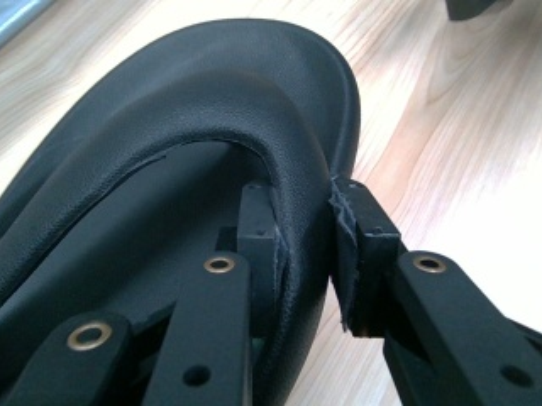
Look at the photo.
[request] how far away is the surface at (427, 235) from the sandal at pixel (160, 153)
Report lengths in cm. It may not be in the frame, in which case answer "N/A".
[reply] 15.9 centimetres.
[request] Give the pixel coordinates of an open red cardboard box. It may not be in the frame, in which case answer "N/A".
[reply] N/A
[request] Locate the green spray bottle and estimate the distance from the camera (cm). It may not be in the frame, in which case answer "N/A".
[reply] N/A
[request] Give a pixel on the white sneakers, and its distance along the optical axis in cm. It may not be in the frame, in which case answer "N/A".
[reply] N/A
